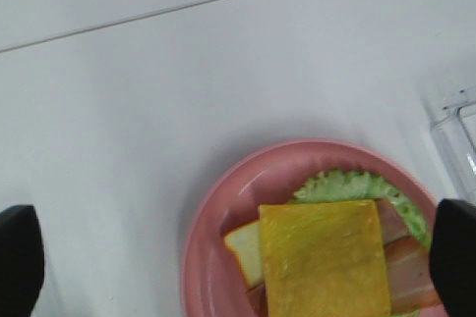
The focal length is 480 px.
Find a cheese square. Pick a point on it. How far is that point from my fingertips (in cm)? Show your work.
Where the fingertips would meet: at (236, 236), depth ≈ 12.1 cm
Cheese square: at (325, 272), depth ≈ 33.7 cm
Forward = object depth - fingertip depth = 33.7 - 12.1 = 21.6 cm
Right of the fingertips ≈ 6.1 cm
Down from the fingertips ≈ 8.1 cm
Total distance = √(forward² + right² + down²) = √(21.6² + 6.1² + 8.1²) = 23.9 cm
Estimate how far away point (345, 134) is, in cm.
40.4
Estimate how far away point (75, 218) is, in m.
0.360
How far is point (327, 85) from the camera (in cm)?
41.4
